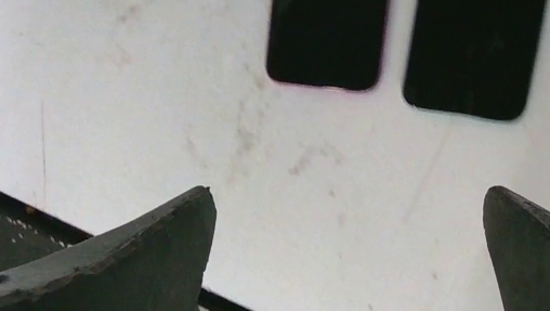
The actual distance between the surface at (505, 131) and the surface at (170, 27) is close to nine inches.
The distance from the camera to the surface at (42, 119) comes out to fourteen inches.
From the surface at (528, 141) to the surface at (42, 119) it is thirteen inches.
A string stretched from the surface at (529, 106) to the surface at (80, 255) would measure nine inches.
Comparing the surface at (80, 255) with the surface at (529, 106), the object at greater depth is the surface at (529, 106).
The distance from the camera to the surface at (505, 131) is ten inches.
